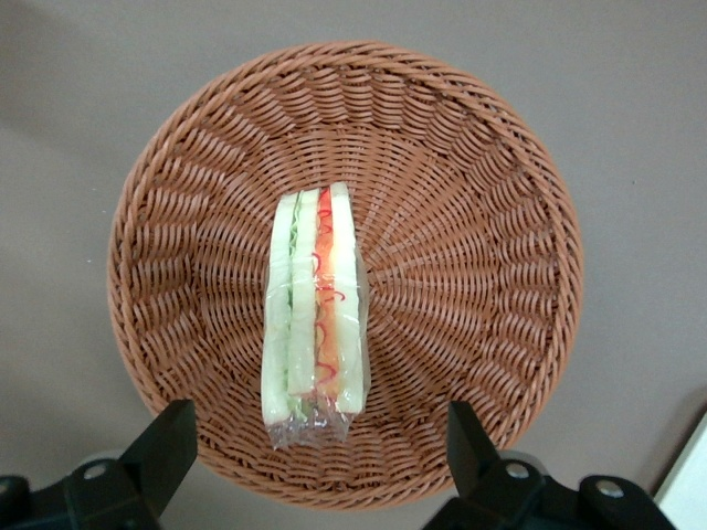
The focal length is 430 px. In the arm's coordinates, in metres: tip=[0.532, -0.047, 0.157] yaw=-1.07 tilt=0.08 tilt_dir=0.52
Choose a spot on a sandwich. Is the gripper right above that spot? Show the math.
Sandwich: at (315, 315)
Where the gripper would land: (330, 375)
Gap right in the image ≈ -0.009 m
Gap up in the image ≈ 0.025 m
Image right, in the arm's axes = (cos(yaw), sin(yaw)) = (cos(-1.07), sin(-1.07)) = (0.480, -0.877)
Image up, in the arm's axes = (-sin(yaw), cos(yaw)) = (0.877, 0.480)
Move = gap right × image right + gap up × image up = -0.009 × (0.480, -0.877) + 0.025 × (0.877, 0.480) = (0.018, 0.020) m
New position = tip + move = (0.532, -0.047) + (0.018, 0.020) = (0.550, -0.027) m
Length of the move = √(0.018² + 0.020²) = 0.027 m
Lined up (within 0.02 m)? 0.027 ≥ 0.02, so no
